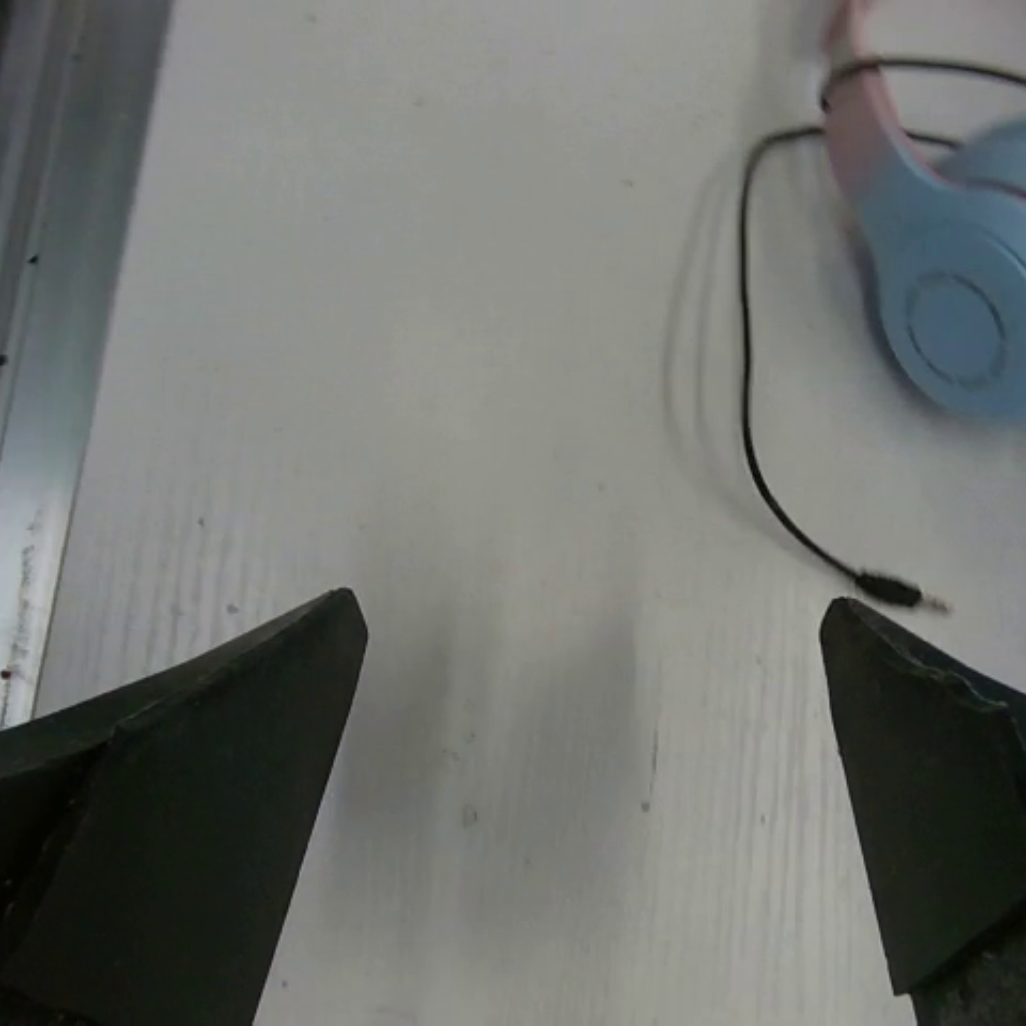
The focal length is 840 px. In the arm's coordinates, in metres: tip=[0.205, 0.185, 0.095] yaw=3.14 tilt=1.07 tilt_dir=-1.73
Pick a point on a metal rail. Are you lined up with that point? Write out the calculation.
Metal rail: pixel (26, 321)
Where the gripper would land if lowered vertically: (516, 633)
Gap right in the image ≈ -0.126 m
Gap up in the image ≈ 0.076 m
Image right, in the arm's axes = (cos(yaw), sin(yaw)) = (cos(3.14), sin(3.14)) = (-1.000, 0.002)
Image up, in the arm's axes = (-sin(yaw), cos(yaw)) = (-0.002, -1.000)
Move = gap right × image right + gap up × image up = -0.126 × (-1.000, 0.002) + 0.076 × (-0.002, -1.000) = (0.126, -0.076) m
Goal = tip + move = (0.205, 0.185) + (0.126, -0.076) = (0.331, 0.109) m
Distance to move = √(0.126² + (-0.076)²) = 0.147 m
Lined up (within 0.02 m)? 0.147 ≥ 0.02, so no
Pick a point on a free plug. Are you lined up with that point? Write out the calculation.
Free plug: pixel (896, 593)
Where the gripper would land if lowered vertically: (516, 633)
Gap right in the image ≈ 0.115 m
Gap up in the image ≈ 0.014 m
Image right, in the arm's axes = (cos(yaw), sin(yaw)) = (cos(3.14), sin(3.14)) = (-1.000, 0.002)
Image up, in the arm's axes = (-sin(yaw), cos(yaw)) = (-0.002, -1.000)
Move = gap right × image right + gap up × image up = 0.115 × (-1.000, 0.002) + 0.014 × (-0.002, -1.000) = (-0.115, -0.014) m
Goal = tip + move = (0.205, 0.185) + (-0.115, -0.014) = (0.090, 0.171) m
Distance to move = √((-0.115)² + (-0.014)²) = 0.116 m
Lined up (within 0.02 m)? 0.116 ≥ 0.02, so no
